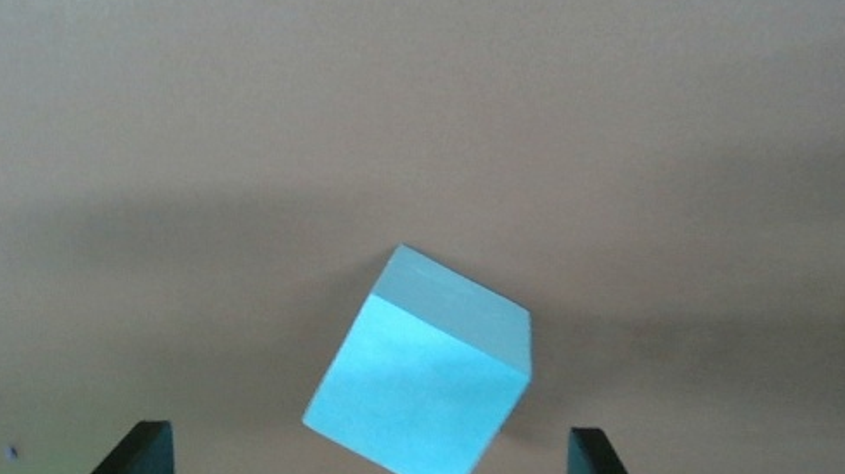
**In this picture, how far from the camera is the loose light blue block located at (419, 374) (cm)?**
The loose light blue block located at (419, 374) sits about 22.9 centimetres away.

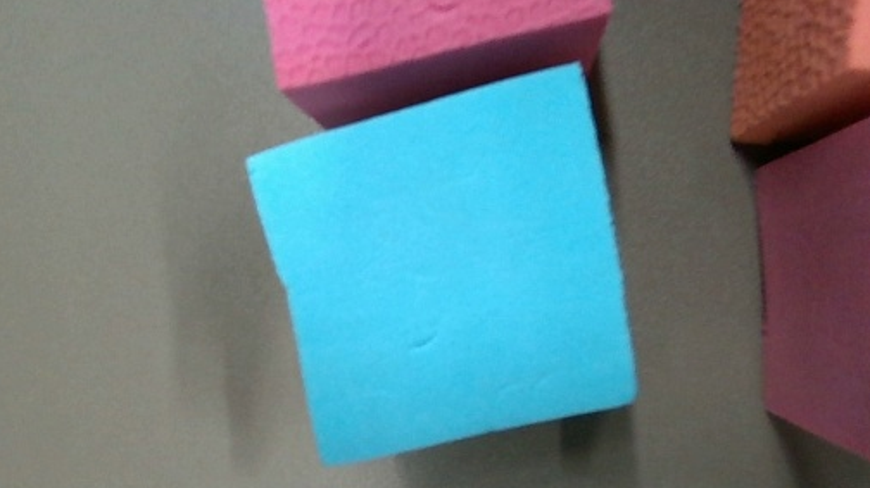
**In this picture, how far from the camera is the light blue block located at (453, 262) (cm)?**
The light blue block located at (453, 262) sits about 11.8 centimetres away.

